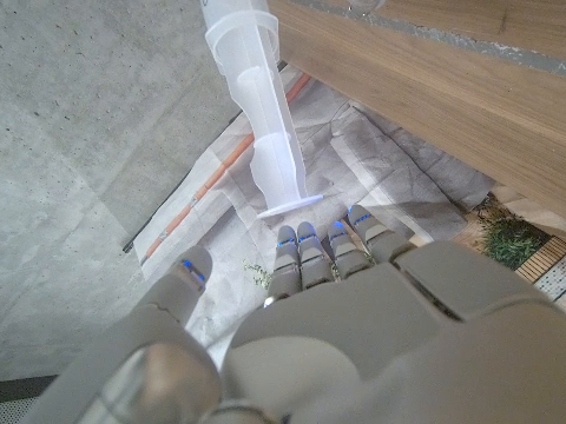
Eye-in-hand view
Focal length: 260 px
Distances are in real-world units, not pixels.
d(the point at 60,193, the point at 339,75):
86.8 cm
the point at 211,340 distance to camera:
69.4 cm
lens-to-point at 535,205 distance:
41.1 cm
